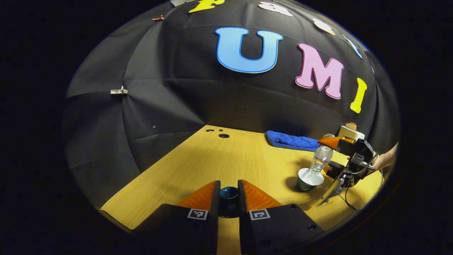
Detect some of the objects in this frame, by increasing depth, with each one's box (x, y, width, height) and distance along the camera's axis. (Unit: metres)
green and white cup: [297, 168, 27, 24]; 0.199 m
blue letter U: [215, 27, 68, 46]; 0.420 m
blue towel: [265, 131, 55, 21]; 0.533 m

